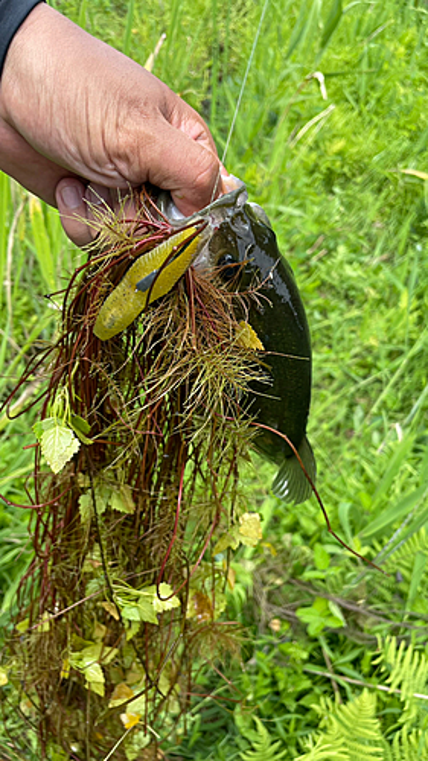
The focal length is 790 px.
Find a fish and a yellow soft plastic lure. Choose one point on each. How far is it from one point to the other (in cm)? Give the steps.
Fish: at (271, 324), depth ≈ 55.5 cm
Yellow soft plastic lure: at (145, 283), depth ≈ 48.6 cm
Difference in the image plane ≈ 8.5 cm
Depth difference = 55.5 - 48.6 = 6.9 cm
Distance = sqrt(difference in the image plane^2 + depth difference^2) = sqrt(8.5^2 + 6.9^2) = 10.9 cm
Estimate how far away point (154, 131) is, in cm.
53.2
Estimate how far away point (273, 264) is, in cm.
54.2
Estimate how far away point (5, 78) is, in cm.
56.3
